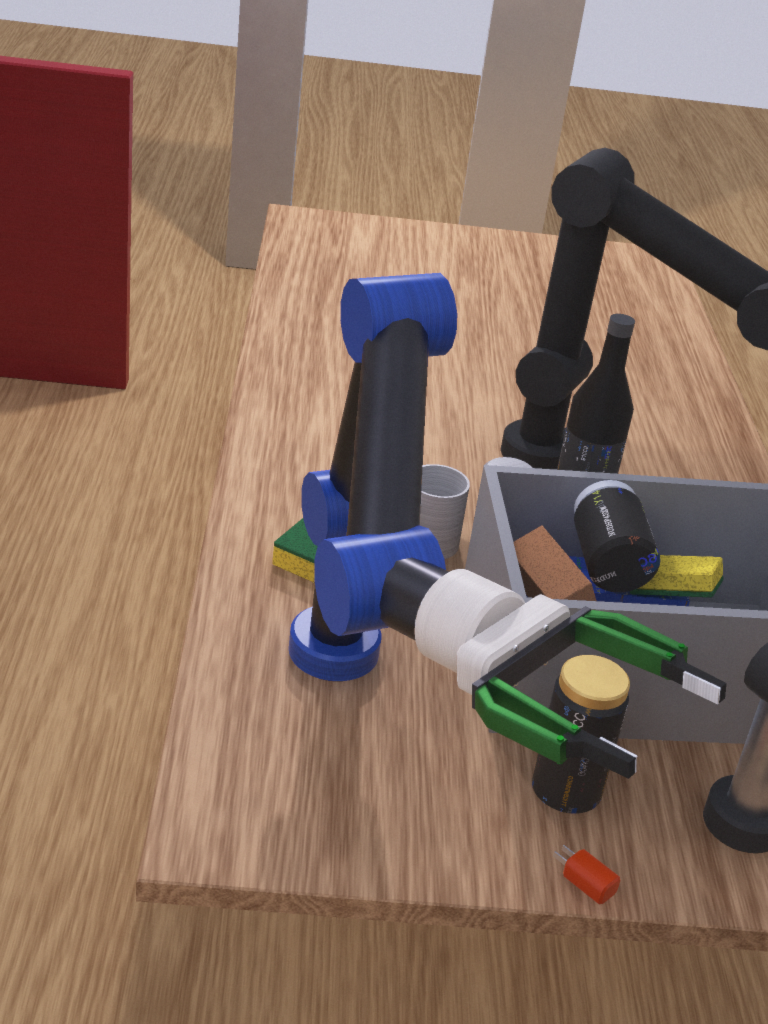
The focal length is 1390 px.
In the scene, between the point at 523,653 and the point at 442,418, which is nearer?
the point at 523,653

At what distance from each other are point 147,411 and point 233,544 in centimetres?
152.4

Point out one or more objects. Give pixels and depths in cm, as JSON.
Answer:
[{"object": "charger", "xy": [589, 874], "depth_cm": 128.1}, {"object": "jar", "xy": [598, 713], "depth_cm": 130.1}]

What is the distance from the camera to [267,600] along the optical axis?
1607 mm

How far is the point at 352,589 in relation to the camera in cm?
105.5

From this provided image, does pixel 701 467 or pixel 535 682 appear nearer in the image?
pixel 535 682

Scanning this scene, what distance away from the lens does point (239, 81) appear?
3563mm

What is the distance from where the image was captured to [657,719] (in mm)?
1467

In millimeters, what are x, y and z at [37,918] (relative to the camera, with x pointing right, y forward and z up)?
(-488, 1956, -572)

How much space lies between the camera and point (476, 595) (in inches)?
39.94

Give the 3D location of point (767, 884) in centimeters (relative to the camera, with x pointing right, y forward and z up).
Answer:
(36.7, 132.9, -35.6)

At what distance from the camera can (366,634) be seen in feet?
4.986

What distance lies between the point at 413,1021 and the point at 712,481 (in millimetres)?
848

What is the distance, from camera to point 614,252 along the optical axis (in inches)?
102.87

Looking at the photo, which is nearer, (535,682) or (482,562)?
(535,682)

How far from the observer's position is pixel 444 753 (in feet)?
4.686

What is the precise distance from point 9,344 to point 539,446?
5.459 ft

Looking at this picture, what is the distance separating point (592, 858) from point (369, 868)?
20.8 cm
